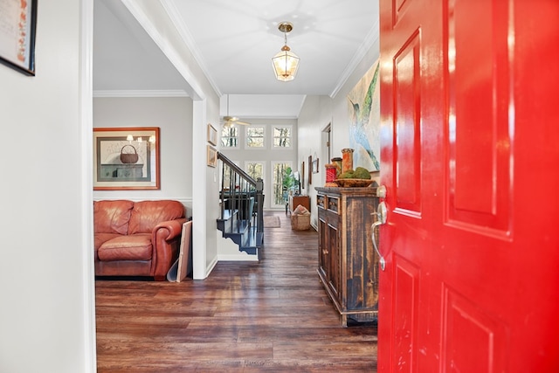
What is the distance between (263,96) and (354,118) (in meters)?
5.15

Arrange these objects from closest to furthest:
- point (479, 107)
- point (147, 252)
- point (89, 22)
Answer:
1. point (479, 107)
2. point (89, 22)
3. point (147, 252)

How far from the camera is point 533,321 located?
1.66 feet

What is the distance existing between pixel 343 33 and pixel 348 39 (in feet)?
0.42

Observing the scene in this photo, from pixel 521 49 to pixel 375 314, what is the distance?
218cm

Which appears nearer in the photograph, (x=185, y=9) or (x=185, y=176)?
(x=185, y=9)

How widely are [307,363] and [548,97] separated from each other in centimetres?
186

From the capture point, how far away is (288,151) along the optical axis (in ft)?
35.4

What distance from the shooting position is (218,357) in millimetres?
1833

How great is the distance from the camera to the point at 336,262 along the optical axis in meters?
2.42

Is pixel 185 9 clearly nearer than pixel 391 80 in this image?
No

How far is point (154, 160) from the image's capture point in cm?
410

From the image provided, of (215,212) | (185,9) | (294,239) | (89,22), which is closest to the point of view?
(89,22)

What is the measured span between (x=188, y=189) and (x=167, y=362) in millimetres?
2650

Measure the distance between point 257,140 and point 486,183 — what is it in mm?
10506

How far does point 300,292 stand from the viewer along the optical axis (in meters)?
2.94

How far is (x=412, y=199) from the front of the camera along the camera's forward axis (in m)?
0.92

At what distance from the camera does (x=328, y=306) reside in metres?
2.60

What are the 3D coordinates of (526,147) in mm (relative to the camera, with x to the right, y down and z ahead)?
(469, -75, 518)

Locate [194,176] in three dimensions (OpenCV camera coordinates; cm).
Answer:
(-104, -12, 332)

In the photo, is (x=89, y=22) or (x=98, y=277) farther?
(x=98, y=277)

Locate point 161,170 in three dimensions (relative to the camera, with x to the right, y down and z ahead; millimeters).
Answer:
(-1790, -238, 4125)

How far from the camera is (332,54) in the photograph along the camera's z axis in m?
2.99
